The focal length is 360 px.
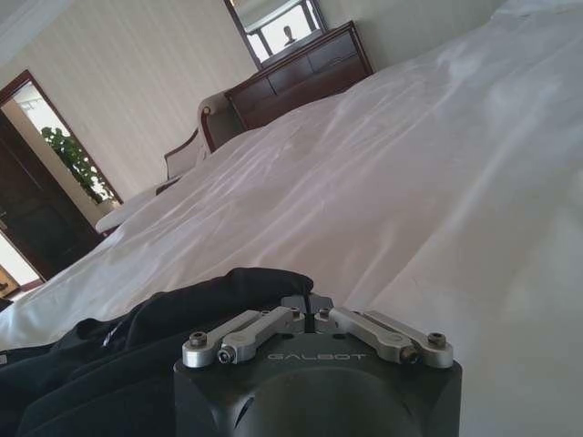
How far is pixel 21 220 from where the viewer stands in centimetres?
412.7

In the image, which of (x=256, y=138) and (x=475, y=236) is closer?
(x=475, y=236)

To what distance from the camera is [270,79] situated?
2.845 m

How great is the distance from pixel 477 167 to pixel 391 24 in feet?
10.068

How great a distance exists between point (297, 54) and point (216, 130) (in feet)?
2.906

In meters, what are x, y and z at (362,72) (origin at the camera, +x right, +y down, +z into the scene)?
(0.565, -1.116, 2.665)

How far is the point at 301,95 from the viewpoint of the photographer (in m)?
2.838

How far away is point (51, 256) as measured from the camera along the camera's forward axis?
4316mm

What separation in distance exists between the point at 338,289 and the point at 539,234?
5.54 inches

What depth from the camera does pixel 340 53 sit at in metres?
2.640

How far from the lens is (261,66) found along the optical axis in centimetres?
322.3

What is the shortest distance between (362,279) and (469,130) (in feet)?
0.826

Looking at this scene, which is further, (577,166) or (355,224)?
(355,224)

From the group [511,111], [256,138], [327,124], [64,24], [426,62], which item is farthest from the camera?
[64,24]

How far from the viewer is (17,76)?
3869 mm

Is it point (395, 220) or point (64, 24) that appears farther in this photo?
point (64, 24)

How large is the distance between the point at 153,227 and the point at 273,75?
2.369 meters

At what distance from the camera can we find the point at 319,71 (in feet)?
8.963

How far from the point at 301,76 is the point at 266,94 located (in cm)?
32.7

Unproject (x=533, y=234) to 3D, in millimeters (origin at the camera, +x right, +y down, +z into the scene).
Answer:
(158, 9, 226)

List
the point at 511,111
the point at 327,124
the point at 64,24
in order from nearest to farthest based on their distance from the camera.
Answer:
1. the point at 511,111
2. the point at 327,124
3. the point at 64,24

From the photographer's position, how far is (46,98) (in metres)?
3.938

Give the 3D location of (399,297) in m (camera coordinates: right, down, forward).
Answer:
(0.078, 0.053, 0.245)
